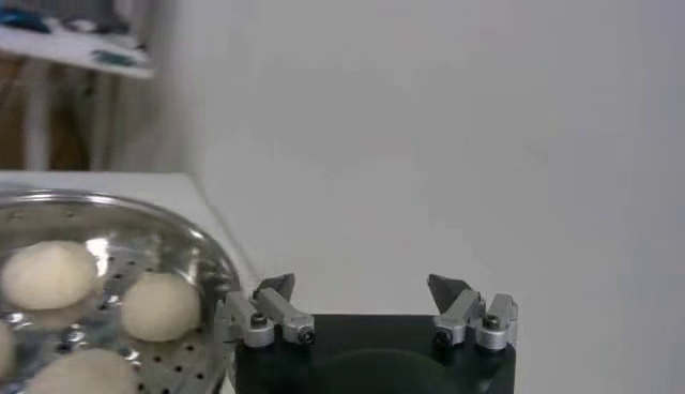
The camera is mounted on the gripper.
In this image, the depth of the surface at column 368, row 90 is roughly 47.9 centimetres.
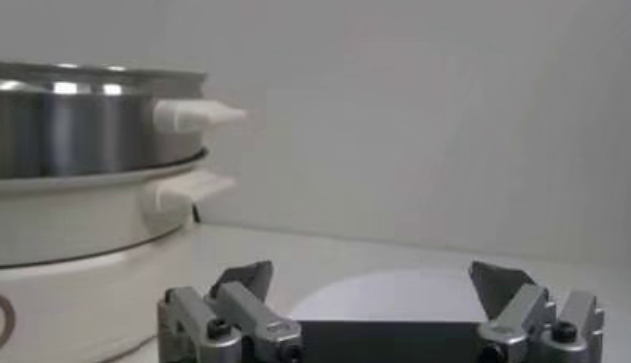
In this image, the depth of the surface at column 592, row 102 is roughly 66.1 centimetres.
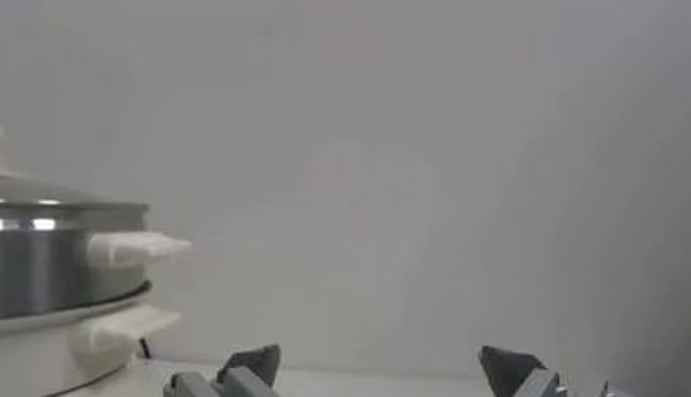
In this image, the depth of the surface at column 529, row 208 is roughly 70.3 centimetres.
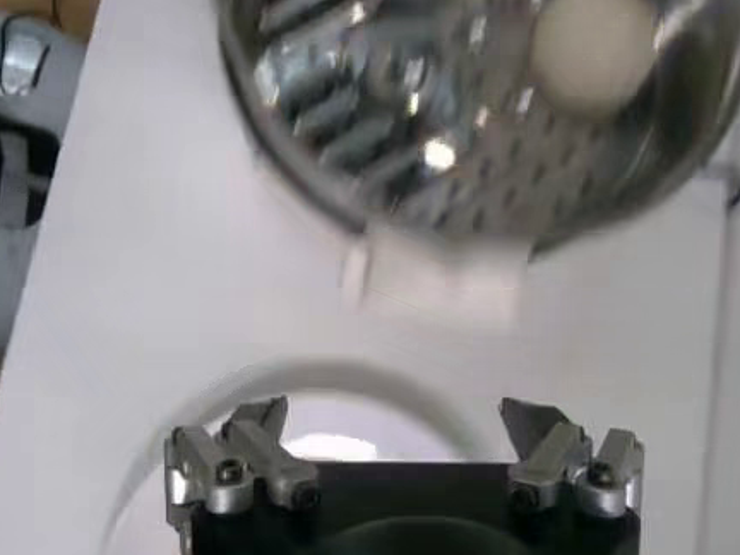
In this image, the depth of the surface at column 655, row 458 is roughly 49.4 centimetres.
